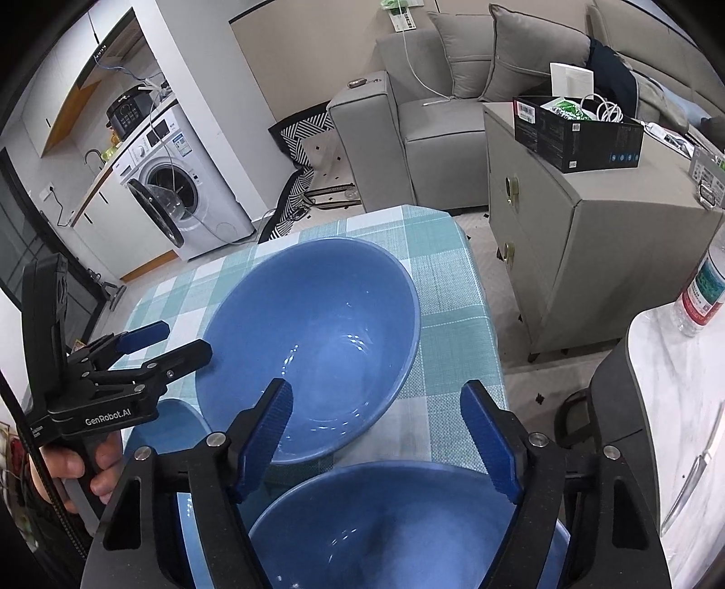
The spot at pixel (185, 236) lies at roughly one thousand two hundred sixty-nine millimetres from the camera.
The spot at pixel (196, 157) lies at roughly nine hundred seven millimetres from the camera.
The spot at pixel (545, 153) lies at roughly two hundred sixty-seven millimetres from the camera.
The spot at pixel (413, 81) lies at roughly nine hundred sixty-eight millimetres from the camera.
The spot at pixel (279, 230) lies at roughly one thousand two hundred fifty-nine millimetres from the camera.
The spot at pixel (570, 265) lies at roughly three hundred one millimetres from the camera.
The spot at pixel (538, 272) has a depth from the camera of four hundred twelve millimetres.
